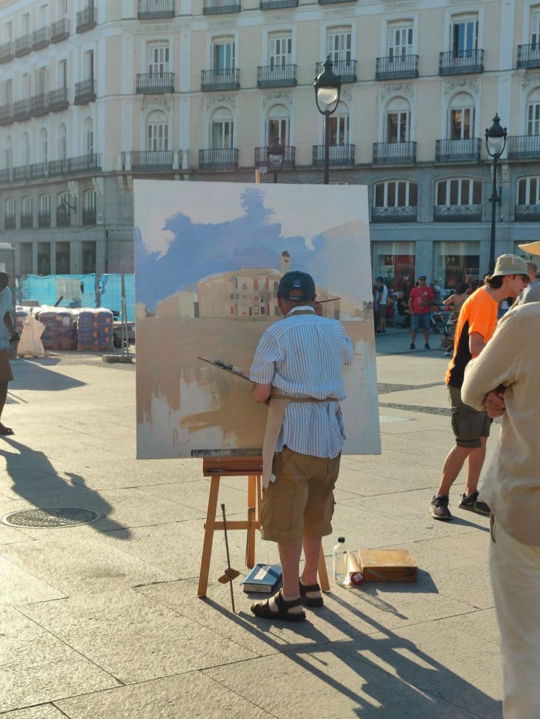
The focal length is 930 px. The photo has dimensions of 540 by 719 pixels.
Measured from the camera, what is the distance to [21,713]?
358 centimetres

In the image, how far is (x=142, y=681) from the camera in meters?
3.87

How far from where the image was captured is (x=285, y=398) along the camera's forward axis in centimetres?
455

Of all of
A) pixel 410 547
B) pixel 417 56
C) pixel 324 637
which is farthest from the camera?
pixel 417 56

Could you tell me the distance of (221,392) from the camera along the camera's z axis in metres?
5.24

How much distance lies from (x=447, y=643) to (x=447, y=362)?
1522cm

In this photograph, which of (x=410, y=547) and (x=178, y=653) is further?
(x=410, y=547)

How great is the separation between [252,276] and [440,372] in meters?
12.4

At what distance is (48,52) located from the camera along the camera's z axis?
51.1 meters

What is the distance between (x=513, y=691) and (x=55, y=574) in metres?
3.03

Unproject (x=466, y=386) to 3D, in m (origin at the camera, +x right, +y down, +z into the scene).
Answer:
(0.67, 0.09, 3.17)

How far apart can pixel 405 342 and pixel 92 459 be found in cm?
1800

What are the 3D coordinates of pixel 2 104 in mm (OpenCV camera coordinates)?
(-16087, -15316, 56031)

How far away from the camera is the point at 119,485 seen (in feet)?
25.0

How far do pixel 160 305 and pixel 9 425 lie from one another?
597 cm

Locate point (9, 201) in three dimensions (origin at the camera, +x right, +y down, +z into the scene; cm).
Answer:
(-1543, -939, 5528)

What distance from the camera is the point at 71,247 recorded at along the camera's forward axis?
49.7 m

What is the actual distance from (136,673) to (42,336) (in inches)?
754

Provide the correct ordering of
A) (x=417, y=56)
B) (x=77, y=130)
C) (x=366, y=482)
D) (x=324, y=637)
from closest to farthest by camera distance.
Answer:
(x=324, y=637), (x=366, y=482), (x=417, y=56), (x=77, y=130)

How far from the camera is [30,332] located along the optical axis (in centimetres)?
2002

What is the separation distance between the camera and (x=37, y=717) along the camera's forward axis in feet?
11.7

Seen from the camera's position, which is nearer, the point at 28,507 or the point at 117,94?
the point at 28,507
